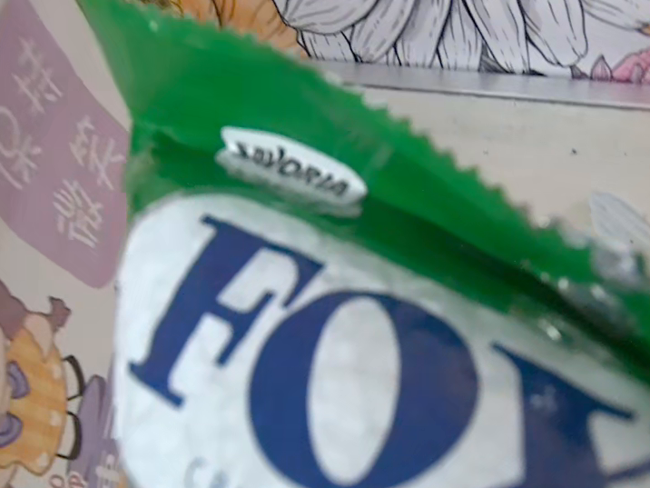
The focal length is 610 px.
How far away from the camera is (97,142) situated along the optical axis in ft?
0.864

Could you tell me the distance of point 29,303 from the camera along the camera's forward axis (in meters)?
0.217

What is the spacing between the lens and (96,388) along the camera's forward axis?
0.241 m

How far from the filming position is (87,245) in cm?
25.0

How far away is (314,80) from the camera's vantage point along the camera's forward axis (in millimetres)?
74

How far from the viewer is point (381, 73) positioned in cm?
54.0

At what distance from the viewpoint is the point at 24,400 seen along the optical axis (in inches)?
8.24

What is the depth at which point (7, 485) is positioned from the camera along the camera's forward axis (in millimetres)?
198

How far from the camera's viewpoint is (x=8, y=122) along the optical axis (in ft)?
0.714

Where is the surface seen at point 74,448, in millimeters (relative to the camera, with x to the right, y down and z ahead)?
(-87, 69, 223)

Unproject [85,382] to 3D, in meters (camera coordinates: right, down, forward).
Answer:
(-0.087, 0.049, 0.235)
